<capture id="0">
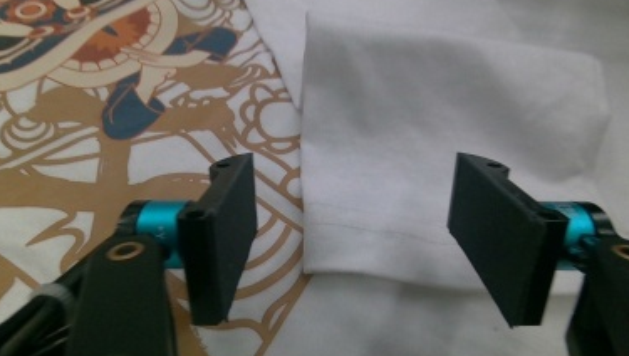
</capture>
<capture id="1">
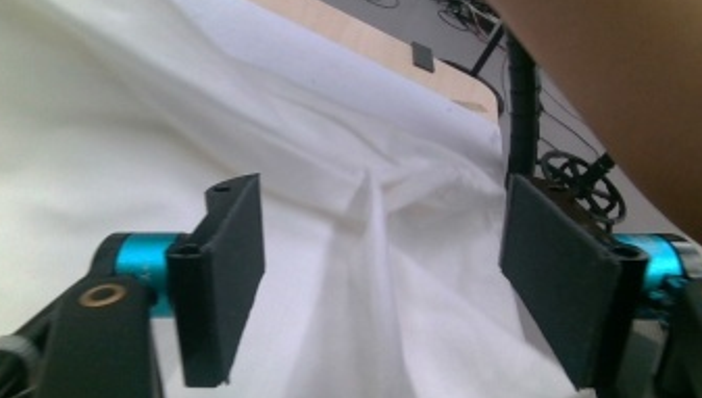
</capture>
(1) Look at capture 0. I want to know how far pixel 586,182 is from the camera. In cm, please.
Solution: Close to 14.4 centimetres.
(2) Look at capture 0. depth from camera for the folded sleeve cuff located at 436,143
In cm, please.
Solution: The depth is 14.5 centimetres.
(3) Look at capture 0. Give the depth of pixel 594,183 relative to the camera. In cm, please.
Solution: Roughly 14.4 centimetres from the viewpoint.
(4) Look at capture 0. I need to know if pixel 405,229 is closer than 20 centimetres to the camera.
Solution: yes
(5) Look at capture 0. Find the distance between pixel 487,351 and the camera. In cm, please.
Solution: 10.1 centimetres, roughly.
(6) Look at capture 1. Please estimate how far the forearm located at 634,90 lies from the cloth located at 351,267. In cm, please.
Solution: Approximately 13.8 centimetres.
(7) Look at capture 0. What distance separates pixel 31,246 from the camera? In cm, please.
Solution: Looks like 10.7 centimetres.
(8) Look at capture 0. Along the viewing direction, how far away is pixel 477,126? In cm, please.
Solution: About 14.3 centimetres.
